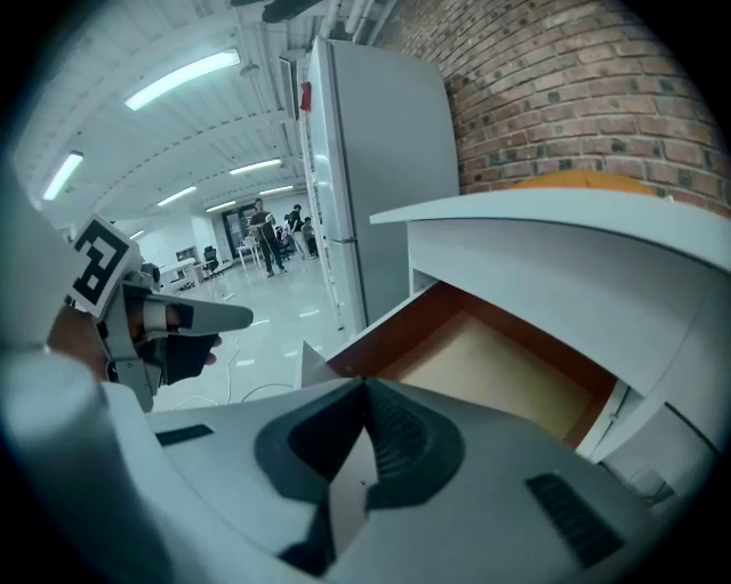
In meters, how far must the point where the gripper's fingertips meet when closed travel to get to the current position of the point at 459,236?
0.164

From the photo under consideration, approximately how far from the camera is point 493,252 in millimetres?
130

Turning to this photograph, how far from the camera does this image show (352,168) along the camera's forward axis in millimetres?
475

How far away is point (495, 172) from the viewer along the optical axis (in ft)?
1.645

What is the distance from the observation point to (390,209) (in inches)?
22.28

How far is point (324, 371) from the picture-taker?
263 millimetres

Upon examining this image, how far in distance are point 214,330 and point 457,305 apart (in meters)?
0.381

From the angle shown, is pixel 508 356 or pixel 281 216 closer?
pixel 508 356

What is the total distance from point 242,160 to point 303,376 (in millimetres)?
4916

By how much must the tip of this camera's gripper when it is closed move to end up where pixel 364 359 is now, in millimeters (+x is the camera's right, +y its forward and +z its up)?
(-1, 199, -67)

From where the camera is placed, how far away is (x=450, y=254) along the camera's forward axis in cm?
18.8

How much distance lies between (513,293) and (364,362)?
0.852 feet

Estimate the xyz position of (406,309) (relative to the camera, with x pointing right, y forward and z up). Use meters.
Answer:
(0.064, 0.294, -0.026)

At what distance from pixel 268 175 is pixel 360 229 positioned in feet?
15.373

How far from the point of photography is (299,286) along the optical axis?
2353 millimetres

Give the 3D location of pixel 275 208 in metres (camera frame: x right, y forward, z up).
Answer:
(-2.357, 3.785, 2.192)

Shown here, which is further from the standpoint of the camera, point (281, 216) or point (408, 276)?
point (281, 216)

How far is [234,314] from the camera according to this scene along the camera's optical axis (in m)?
0.149

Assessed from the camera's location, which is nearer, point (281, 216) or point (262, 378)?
point (262, 378)

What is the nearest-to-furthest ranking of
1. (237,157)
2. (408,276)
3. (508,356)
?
(508,356), (408,276), (237,157)

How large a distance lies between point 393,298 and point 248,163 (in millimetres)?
4877

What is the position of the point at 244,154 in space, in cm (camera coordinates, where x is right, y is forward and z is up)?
(-266.7, 261.4, 302.0)

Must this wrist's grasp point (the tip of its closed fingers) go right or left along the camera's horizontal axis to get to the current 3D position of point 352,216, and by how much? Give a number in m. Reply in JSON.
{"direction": "left", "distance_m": 0.048}

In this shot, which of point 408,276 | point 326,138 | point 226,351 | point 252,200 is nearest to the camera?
point 326,138

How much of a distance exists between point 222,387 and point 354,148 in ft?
4.632

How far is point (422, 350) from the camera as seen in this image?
0.317m

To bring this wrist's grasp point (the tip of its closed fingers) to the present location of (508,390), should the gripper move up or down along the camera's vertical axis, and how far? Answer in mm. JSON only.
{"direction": "down", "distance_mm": 85}
